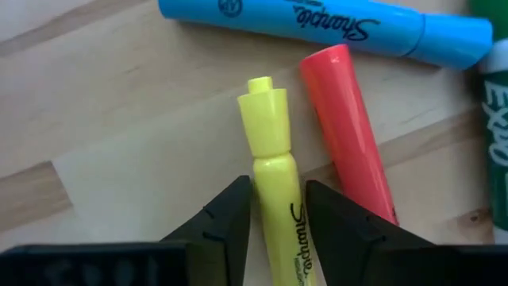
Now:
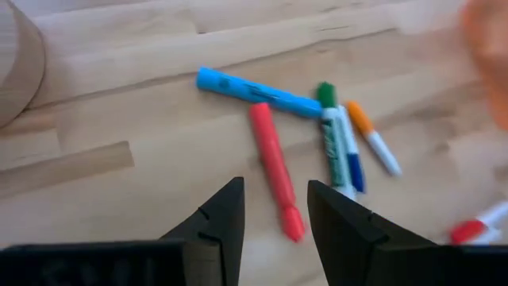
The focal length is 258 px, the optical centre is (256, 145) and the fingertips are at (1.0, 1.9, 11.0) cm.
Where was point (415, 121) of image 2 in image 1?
out of view
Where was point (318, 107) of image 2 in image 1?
[482, 39]
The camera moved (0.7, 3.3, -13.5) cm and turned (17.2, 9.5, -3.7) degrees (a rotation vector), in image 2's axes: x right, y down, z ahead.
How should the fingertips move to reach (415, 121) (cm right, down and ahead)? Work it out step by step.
Match in image 1: out of view, so can't triangulate
Estimated depth ≈ 28.1 cm
Right of the camera ≈ 17.5 cm
Down from the camera ≈ -2.7 cm
Offset = (right, down, depth) - fingertips = (17.5, -2.7, 28.1) - (1.0, 1.9, 11.0) = (16.5, -4.6, 17.1) cm
Would closing now pinch that exact spot? no
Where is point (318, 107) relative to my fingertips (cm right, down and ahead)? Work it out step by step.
Match in image 1: (482, 39)
Lens distortion: small
Without the rotation = (482, 39) rotated by (-17.2, -9.5, 3.7) degrees = (408, 139)
Shift in x = 408 - 318 = 90 px
Pixels from centre = 408 - 256 = 152 px
Depth = (focal length * move right - pixels from centre * move ahead) / shift = (258 * 0.7 - 152 * (-13.5)) / 90 = (180.6 - (-2052)) / 90 = 2232.6 / 90 = 24.8 cm
Right of the camera = (x - centre x) * depth / focal length = (318 - 256) * 24.8 / 258 = 6.0 cm
Down from the camera = (y - centre y) * depth / focal length = (107 - 145) * 24.8 / 258 = -3.7 cm
Offset = (right, down, depth) - fingertips = (6.0, -3.7, 24.8) - (1.0, 1.9, 11.0) = (5.0, -5.6, 13.8) cm
Would closing now pinch that exact spot? no
